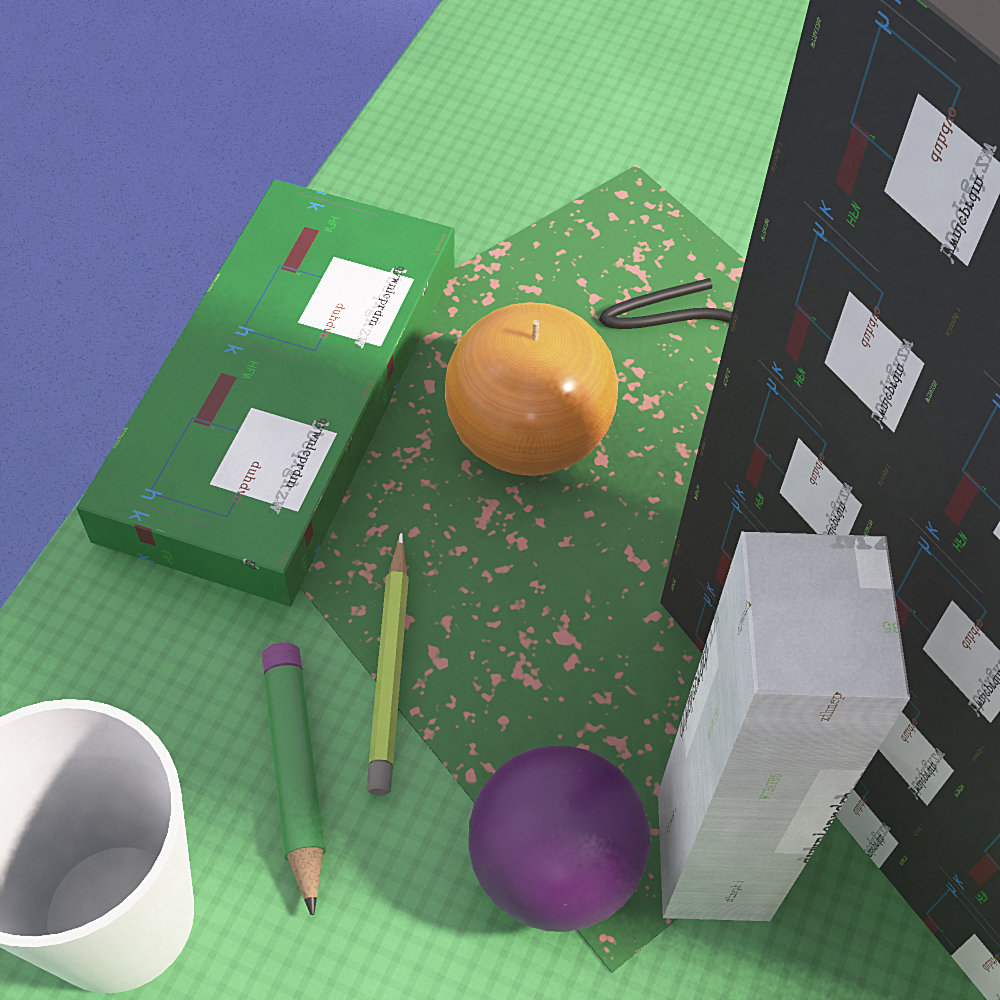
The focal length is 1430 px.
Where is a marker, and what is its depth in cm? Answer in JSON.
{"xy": [294, 767], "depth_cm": 53.3}
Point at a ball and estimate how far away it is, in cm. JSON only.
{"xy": [559, 838], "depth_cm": 47.1}
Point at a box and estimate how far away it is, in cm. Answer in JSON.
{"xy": [272, 393], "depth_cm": 60.8}
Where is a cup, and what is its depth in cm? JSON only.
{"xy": [91, 846], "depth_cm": 52.0}
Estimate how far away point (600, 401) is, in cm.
58.4
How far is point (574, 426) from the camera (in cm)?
57.9
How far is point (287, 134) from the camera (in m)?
2.078
